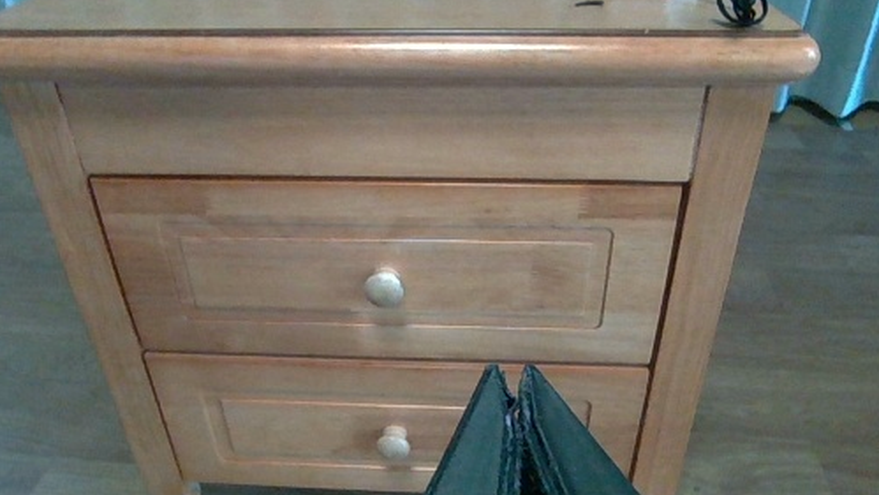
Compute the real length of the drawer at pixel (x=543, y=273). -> about 0.37 m
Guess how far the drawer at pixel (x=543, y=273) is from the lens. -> about 0.46 m
